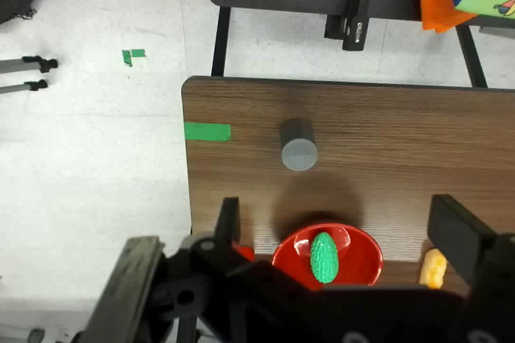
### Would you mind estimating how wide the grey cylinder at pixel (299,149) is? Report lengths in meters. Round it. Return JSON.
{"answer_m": 0.04}

